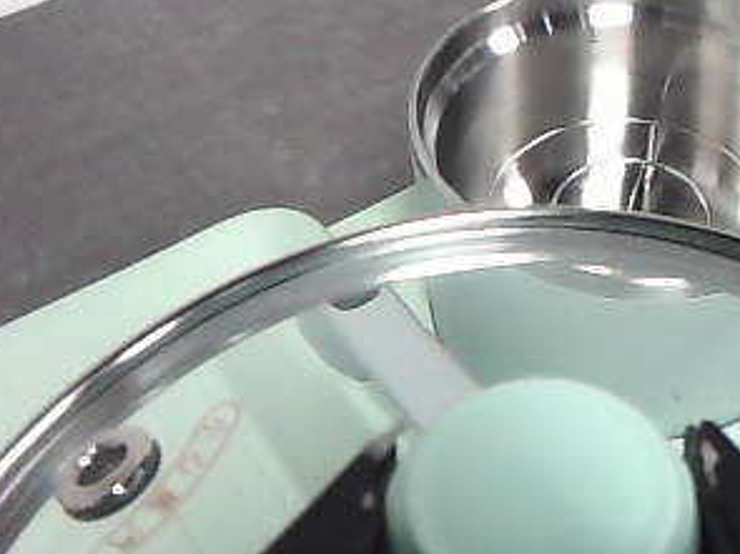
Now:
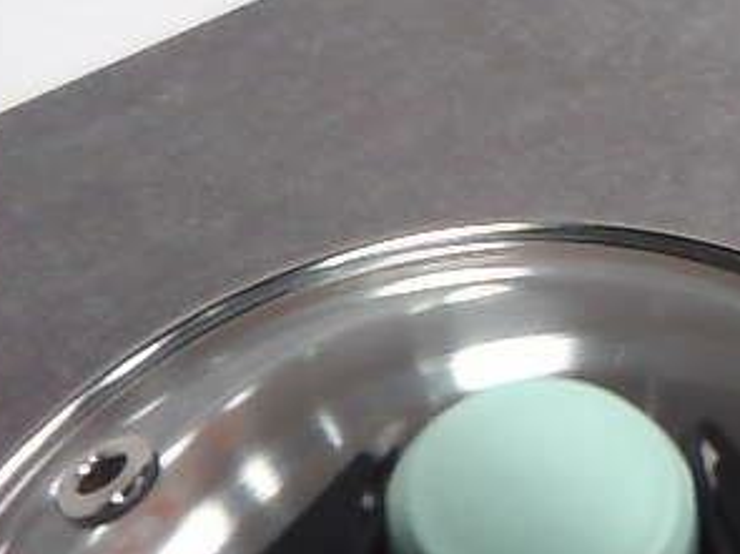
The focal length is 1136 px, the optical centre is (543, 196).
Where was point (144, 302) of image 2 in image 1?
[374, 33]
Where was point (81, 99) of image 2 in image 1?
out of view
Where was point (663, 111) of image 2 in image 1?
out of view
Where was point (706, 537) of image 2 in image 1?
on the gripper
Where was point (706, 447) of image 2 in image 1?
on the gripper
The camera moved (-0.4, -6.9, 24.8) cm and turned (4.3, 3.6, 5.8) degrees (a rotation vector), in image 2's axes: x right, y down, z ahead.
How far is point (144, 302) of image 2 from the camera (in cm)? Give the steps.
In image 1: (374, 33)
Lens distortion: small
With the camera's turn undone = (374, 33) rotated by (-4.3, -3.6, -5.8) degrees = (290, 139)
Parallax in y = 139 - 302 = -163 px
Pixels from centre = 139 - 196 = -57 px
Depth = (focal length * move down - pixels from centre * move ahead) / parallax = (1136 * (-6.9) - (-57) * 24.8) / (-163) = (-7838.4 - (-1413.6)) / (-163) = -6424.8 / (-163) = 39.4 cm
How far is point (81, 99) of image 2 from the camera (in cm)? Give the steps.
In image 1: out of view, so can't triangulate
Depth: about 50.1 cm
